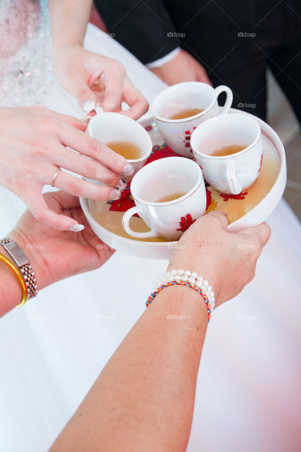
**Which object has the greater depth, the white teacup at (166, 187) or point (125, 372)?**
When the white teacup at (166, 187) and point (125, 372) are compared by camera distance, the farther is the white teacup at (166, 187).

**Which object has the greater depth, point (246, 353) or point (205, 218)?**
When point (246, 353) and point (205, 218) are compared by camera distance, the farther is point (246, 353).

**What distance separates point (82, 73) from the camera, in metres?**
The camera's distance to point (82, 73) comes out to 0.597 m.

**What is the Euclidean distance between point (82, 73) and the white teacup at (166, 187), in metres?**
Point (82, 73) and the white teacup at (166, 187) sit about 0.217 m from each other.

